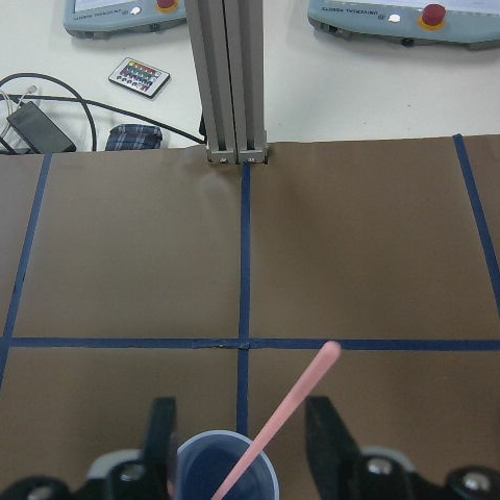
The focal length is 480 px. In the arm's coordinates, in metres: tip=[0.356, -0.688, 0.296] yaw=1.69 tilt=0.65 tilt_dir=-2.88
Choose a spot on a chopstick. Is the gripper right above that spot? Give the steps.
Chopstick: at (285, 411)
Going straight down, the gripper lands at: (258, 482)
Gap right in the picture ≈ 0.018 m
Gap up in the picture ≈ 0.017 m
Picture right, in the arm's axes = (cos(yaw), sin(yaw)) = (cos(1.69), sin(1.69)) = (-0.119, 0.993)
Picture up, in the arm's axes = (-sin(yaw), cos(yaw)) = (-0.993, -0.119)
Move = gap right × picture right + gap up × picture up = 0.018 × (-0.119, 0.993) + 0.017 × (-0.993, -0.119) = (-0.019, 0.016) m
Target = tip + move = (0.356, -0.688) + (-0.019, 0.016) = (0.337, -0.672) m
Distance to move = √((-0.019)² + 0.016²) = 0.025 m
Lined up (within 0.02 m)? 0.025 ≥ 0.02, so no
